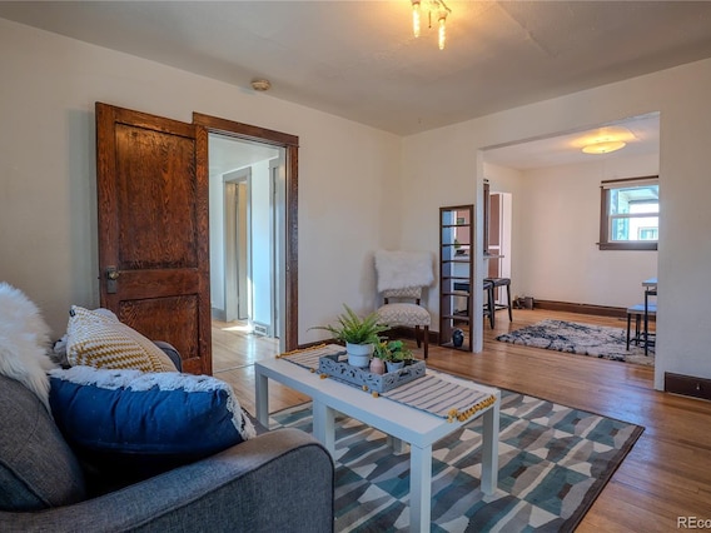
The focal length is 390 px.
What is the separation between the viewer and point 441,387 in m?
1.73

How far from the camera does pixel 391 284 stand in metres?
4.26

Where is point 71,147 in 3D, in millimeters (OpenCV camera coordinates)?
(-1844, -778, 2548)

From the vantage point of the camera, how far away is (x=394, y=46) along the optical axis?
99.5 inches

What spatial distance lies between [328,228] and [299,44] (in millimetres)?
1814

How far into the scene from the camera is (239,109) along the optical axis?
10.8 feet

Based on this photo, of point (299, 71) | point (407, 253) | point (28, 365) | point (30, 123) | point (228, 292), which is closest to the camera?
point (28, 365)

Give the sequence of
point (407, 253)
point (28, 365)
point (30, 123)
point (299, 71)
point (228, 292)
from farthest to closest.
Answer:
point (228, 292) > point (407, 253) > point (299, 71) > point (30, 123) > point (28, 365)

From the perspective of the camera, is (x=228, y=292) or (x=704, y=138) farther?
(x=228, y=292)

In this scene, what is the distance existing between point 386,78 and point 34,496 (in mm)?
3106

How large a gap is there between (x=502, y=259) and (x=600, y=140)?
8.40 feet

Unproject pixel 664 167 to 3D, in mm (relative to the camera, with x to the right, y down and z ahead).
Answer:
(2295, -740, 2881)

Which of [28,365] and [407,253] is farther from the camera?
[407,253]

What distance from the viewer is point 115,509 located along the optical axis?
2.26 feet

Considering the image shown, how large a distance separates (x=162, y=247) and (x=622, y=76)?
12.0ft

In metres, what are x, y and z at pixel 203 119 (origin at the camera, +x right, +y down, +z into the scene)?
(-1.19, -1.15, 3.06)

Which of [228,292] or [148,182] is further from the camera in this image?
[228,292]

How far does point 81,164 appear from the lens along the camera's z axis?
8.49 ft

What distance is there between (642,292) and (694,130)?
375 cm

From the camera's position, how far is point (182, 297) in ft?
9.44

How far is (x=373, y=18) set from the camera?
2204 millimetres

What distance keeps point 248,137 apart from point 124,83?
94cm

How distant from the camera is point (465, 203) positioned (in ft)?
13.4
